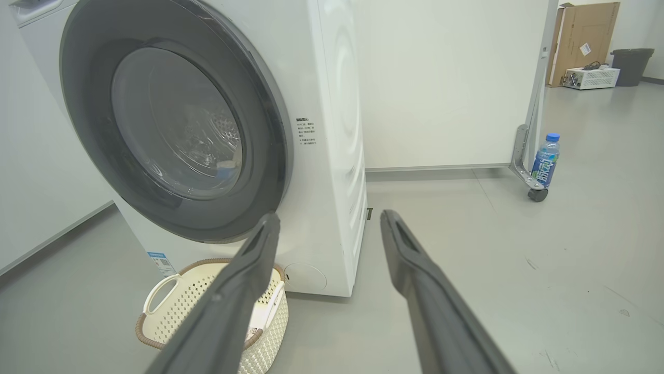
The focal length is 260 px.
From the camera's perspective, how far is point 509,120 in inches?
36.37

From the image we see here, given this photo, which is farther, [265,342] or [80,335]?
[80,335]

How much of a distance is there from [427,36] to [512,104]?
0.392 meters

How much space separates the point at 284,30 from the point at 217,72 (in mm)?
118

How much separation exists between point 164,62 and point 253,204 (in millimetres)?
297

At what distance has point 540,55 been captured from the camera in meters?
0.816

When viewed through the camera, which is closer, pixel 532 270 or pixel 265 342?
pixel 265 342

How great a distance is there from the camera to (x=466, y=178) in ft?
3.515

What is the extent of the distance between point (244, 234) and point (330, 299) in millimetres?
287

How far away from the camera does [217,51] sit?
35.6 cm

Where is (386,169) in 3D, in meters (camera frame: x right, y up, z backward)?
(0.242, 0.076, -1.090)

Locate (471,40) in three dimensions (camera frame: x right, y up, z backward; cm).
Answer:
(46.7, 48.3, -82.3)

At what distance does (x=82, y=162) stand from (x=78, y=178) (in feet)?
0.239

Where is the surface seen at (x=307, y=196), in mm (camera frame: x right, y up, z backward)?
(-42, -18, -483)

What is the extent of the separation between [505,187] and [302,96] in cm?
93.7

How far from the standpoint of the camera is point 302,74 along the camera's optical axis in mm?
377

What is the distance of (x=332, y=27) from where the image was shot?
42.8 cm

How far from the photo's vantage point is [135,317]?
67.9 centimetres

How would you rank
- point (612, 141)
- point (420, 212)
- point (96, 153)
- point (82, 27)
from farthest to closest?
1. point (612, 141)
2. point (420, 212)
3. point (96, 153)
4. point (82, 27)

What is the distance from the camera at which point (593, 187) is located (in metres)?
0.885

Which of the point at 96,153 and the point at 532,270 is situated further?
the point at 532,270

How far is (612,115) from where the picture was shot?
141.6 cm

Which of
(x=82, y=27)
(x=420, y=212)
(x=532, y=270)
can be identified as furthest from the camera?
(x=420, y=212)
